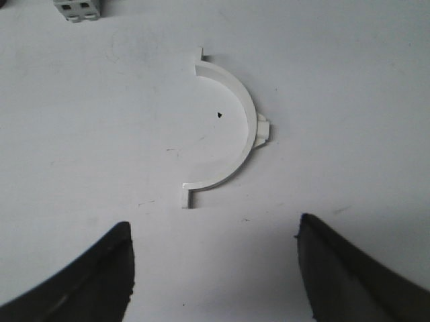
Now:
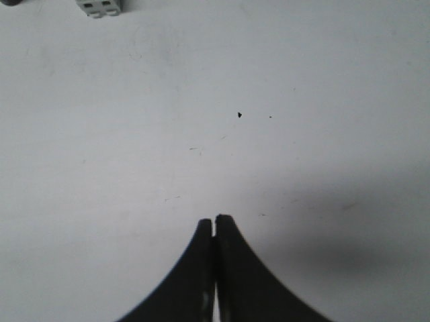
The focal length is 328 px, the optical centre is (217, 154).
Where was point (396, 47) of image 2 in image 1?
[379, 49]
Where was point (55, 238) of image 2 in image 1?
[14, 248]
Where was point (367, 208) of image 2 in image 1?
[359, 212]
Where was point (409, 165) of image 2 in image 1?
[402, 166]
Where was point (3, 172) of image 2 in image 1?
out of view
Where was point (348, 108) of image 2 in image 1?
[333, 108]
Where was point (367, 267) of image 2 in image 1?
hidden
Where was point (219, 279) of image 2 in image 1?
on the gripper
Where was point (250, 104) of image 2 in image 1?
[231, 104]
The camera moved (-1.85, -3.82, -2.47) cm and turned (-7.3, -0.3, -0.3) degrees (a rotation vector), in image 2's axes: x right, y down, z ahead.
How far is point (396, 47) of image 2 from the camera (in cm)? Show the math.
Match in image 1: (379, 49)
Lens distortion: small
Corrected for the turn = (379, 49) rotated by (7.3, 0.3, 0.3) degrees = (390, 1)
Parallax in y = 1 - 47 = -46 px
Pixels from centre = 1 - 154 = -153 px
Depth = (focal length × move down - pixels from centre × move ahead) / parallax = (328 × (-3.82) - (-153) × (-2.47)) / (-46) = (-1252.96 - 377.91) / (-46) = -1630.87 / (-46) = 35.5 cm
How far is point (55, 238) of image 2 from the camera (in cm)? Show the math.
Match in image 1: (14, 248)
Lens distortion: small
Corrected for the turn = (14, 248) rotated by (7.3, 0.3, 0.3) degrees = (21, 203)
Parallax in y = 203 - 238 = -35 px
Pixels from centre = 203 - 154 = 49 px
Depth = (focal length × move down - pixels from centre × move ahead) / parallax = (328 × (-3.82) - 49 × (-2.47)) / (-35) = (-1252.96 - (-121.03)) / (-35) = -1131.93 / (-35) = 32.3 cm
